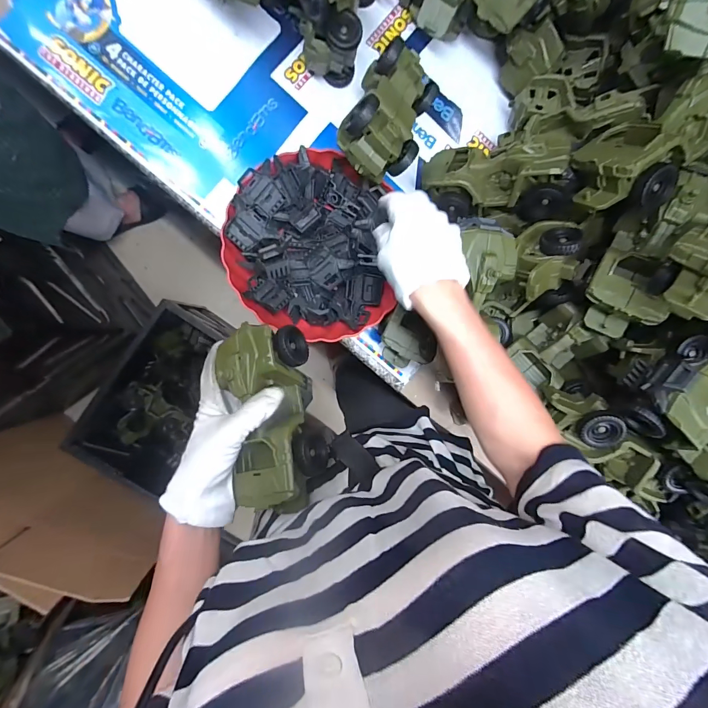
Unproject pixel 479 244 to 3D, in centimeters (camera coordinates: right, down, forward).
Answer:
(13.8, -12.0, 40.2)

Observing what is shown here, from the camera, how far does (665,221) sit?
38.2cm

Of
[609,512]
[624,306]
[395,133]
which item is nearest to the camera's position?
[609,512]

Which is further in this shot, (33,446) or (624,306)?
(33,446)

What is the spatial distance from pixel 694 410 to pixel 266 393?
0.39 metres

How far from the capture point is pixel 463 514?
9.71 inches

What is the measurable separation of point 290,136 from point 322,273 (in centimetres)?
20.1

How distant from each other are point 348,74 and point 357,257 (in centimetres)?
25.8

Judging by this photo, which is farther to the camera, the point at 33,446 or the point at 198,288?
the point at 198,288

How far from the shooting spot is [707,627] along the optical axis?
170mm

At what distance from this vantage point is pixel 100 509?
2.759 feet

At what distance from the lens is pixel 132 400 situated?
92.1 centimetres

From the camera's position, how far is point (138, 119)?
490 mm

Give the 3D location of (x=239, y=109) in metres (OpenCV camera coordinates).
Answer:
(-0.157, -0.335, 0.502)

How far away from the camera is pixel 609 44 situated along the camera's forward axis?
469mm

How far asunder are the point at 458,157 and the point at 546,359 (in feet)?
0.96

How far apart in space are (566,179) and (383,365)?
324mm

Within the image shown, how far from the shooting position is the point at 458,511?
250 millimetres

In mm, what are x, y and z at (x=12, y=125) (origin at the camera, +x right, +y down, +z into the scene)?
(-596, -399, 640)

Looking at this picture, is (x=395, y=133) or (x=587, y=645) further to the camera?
(x=395, y=133)

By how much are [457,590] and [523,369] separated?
0.34 m

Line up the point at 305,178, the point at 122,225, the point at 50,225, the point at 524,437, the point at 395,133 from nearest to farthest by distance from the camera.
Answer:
1. the point at 524,437
2. the point at 395,133
3. the point at 305,178
4. the point at 50,225
5. the point at 122,225

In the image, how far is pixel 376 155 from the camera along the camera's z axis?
1.409 ft
